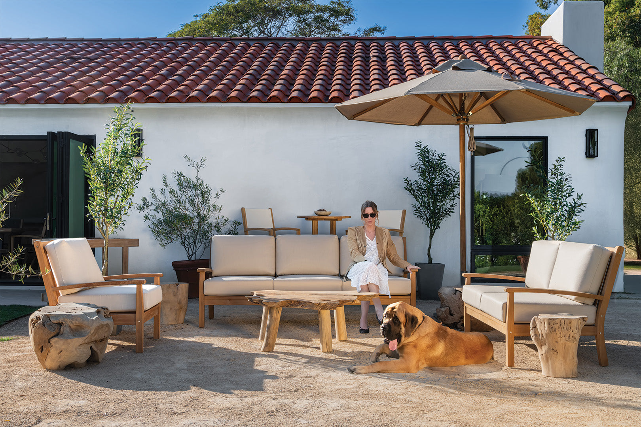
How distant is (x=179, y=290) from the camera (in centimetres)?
507

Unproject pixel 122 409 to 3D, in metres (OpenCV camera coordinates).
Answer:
(-1.10, 1.09, 2.77)

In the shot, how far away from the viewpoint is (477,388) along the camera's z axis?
3160 mm

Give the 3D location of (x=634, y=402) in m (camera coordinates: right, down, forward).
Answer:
(1.84, 1.10, 2.91)

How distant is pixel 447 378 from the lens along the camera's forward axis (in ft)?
11.0

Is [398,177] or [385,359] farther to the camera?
[398,177]

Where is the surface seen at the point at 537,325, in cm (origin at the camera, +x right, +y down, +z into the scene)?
(149, 77, 341)

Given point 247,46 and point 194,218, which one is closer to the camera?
point 194,218

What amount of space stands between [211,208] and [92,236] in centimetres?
191

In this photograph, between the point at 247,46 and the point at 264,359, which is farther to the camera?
the point at 247,46

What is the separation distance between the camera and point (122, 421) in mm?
2584

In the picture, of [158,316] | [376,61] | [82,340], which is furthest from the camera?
[376,61]

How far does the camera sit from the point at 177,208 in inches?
275

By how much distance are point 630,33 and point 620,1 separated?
1.01m

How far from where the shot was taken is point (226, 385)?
320 centimetres

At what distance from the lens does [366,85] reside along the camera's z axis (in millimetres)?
7688

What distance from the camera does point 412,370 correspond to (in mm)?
3480

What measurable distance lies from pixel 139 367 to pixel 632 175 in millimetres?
13873

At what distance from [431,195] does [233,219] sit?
9.48ft

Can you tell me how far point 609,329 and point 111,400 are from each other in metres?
4.61

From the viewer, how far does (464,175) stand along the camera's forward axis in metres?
4.89

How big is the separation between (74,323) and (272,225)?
3823 mm

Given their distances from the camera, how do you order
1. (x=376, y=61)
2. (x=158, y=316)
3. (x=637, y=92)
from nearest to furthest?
(x=158, y=316)
(x=376, y=61)
(x=637, y=92)
